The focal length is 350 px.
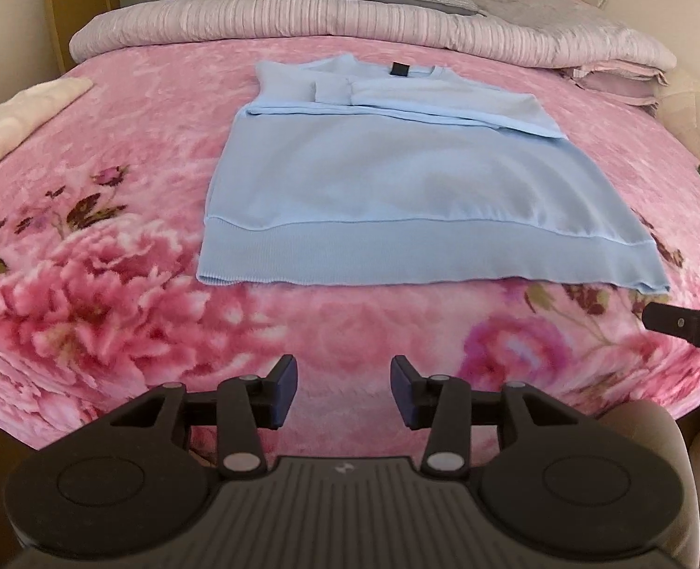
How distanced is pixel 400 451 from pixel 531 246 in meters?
0.183

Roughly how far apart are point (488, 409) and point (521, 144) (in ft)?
1.338

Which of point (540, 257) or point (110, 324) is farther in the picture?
point (540, 257)

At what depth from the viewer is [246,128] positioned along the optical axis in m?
0.339

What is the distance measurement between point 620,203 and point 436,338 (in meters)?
0.308

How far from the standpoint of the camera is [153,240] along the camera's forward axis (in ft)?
0.747

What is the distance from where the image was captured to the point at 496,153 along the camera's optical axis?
0.340 m

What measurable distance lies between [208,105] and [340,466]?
496 millimetres

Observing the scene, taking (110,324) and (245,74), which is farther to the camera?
(245,74)

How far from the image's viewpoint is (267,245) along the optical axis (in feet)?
0.740

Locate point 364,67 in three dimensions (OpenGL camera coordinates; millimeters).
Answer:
(27, 379, -523)

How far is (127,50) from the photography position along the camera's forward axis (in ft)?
2.179

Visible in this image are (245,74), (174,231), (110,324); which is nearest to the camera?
(110,324)

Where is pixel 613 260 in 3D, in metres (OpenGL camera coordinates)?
(0.237, 0.021, -0.247)

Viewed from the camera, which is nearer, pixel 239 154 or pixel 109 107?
pixel 239 154

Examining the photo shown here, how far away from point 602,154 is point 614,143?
0.431ft

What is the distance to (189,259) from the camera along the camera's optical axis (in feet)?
0.722

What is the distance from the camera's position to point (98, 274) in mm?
202

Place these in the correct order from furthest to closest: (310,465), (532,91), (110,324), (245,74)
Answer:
(532,91) → (245,74) → (110,324) → (310,465)

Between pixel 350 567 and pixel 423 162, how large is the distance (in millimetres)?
309

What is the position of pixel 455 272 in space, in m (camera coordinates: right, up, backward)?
(0.072, 0.008, -0.229)

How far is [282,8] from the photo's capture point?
63.4 cm

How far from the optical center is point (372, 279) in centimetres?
22.1
